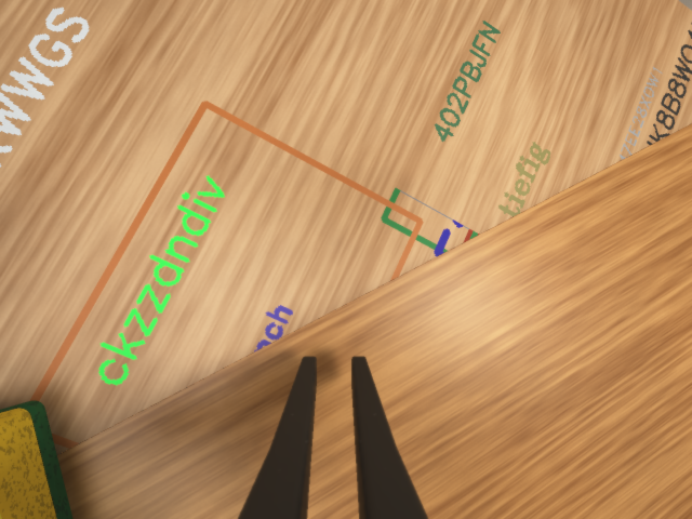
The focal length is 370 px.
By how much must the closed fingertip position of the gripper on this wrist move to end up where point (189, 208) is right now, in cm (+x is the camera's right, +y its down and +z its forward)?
(-5.0, -5.5, 0.3)

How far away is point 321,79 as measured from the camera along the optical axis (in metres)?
0.140

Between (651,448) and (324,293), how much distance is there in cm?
16.0

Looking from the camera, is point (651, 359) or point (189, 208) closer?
point (189, 208)

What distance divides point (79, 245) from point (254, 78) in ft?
0.273

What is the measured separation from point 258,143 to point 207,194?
0.086 feet

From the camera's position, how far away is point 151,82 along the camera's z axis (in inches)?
5.02

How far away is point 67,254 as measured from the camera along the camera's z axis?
0.392ft

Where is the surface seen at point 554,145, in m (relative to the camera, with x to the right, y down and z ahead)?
(0.090, -0.050, 0.160)

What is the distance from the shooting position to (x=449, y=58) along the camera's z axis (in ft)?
0.498

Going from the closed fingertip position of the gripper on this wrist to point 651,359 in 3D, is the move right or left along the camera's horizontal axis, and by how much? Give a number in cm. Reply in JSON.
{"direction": "right", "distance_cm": 14.0}

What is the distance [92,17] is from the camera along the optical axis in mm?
125

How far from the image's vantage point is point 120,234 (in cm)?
12.3

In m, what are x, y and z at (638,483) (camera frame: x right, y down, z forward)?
(0.126, 0.097, 0.159)

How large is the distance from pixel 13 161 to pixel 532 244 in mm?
190

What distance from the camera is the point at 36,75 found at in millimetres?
120

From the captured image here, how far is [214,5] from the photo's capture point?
13.3cm

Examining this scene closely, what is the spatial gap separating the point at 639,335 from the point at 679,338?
22mm

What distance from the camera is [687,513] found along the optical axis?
0.163m

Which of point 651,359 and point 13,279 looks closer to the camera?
point 13,279

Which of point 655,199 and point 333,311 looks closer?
point 333,311

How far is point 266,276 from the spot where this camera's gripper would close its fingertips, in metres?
0.040

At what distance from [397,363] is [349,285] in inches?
1.37

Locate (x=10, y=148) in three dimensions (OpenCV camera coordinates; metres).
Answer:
(-0.107, -0.035, 0.118)
